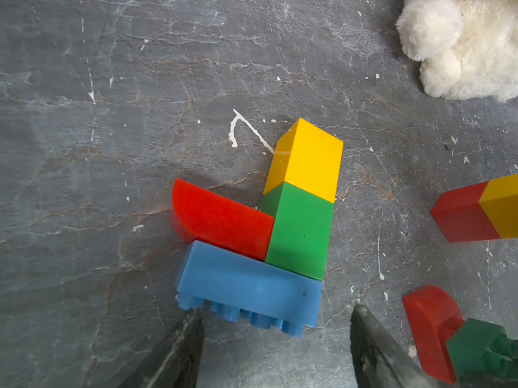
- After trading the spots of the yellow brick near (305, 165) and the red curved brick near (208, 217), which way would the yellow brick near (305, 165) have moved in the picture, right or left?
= left
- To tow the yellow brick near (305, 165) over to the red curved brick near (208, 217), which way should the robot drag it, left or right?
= left
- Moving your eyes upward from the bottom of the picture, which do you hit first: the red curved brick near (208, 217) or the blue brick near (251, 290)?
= the blue brick
